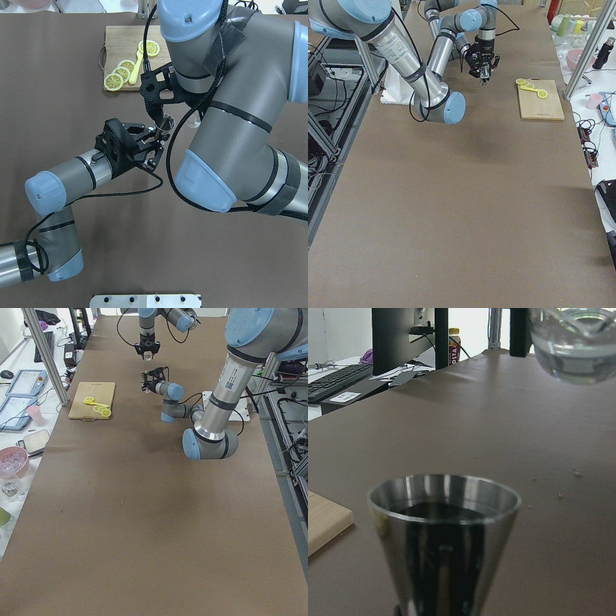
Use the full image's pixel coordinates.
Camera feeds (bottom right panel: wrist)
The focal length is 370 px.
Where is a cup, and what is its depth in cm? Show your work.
Position in the image: (443, 541)
Edges: (382, 545), (505, 545)
Apparent span = 505 - 382 = 123 px
Actual span ≈ 3.5 cm
Depth = focal length * actual span / apparent span = 370 * 3.5 / 123 = 10.5 cm
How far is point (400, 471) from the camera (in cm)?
54.1
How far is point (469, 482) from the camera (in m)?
0.13
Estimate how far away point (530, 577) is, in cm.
34.9
